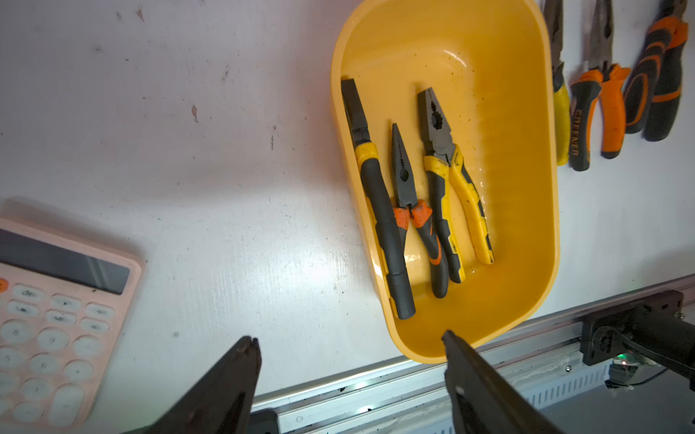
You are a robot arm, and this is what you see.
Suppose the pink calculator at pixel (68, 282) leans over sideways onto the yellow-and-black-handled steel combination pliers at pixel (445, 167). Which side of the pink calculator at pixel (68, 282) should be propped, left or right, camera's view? right
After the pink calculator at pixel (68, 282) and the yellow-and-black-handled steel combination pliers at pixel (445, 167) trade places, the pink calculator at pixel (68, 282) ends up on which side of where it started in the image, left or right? right
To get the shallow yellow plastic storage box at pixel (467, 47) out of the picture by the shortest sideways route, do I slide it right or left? right
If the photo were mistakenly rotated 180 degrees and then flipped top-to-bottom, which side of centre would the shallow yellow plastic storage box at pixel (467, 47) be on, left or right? left
